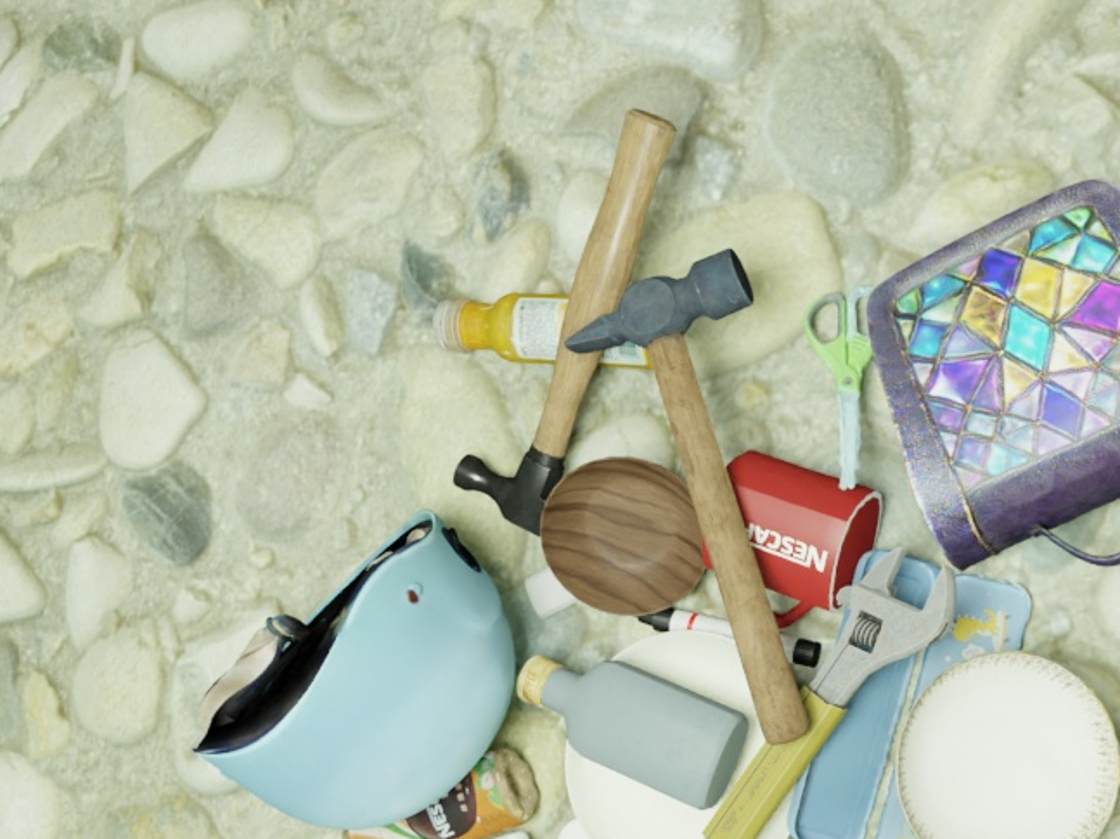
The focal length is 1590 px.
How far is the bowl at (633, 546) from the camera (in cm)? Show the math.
Edges: (540, 536), (702, 536)
Physical size parallel to the image plane ~ 11.3 cm
Apparent size = 702 - 540 = 162 px
Distance from the camera = focal length * physical size / apparent size = 1590 * 11.3 / 162 = 110.9 cm
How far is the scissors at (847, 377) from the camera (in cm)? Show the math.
Edges: (833, 292), (853, 489)
Physical size parallel to the image plane ~ 13.5 cm
Apparent size = sqrt((853 - 833)**2 + (489 - 292)**2) = 198 px
Distance from the camera = focal length * physical size / apparent size = 1590 * 13.5 / 198 = 108.4 cm
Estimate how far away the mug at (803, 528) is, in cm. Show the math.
Edges: (783, 460), (784, 628)
Physical size parallel to the image plane ~ 11.5 cm
Apparent size = sqrt((784 - 783)**2 + (628 - 460)**2) = 168 px
Distance from the camera = focal length * physical size / apparent size = 1590 * 11.5 / 168 = 108.8 cm
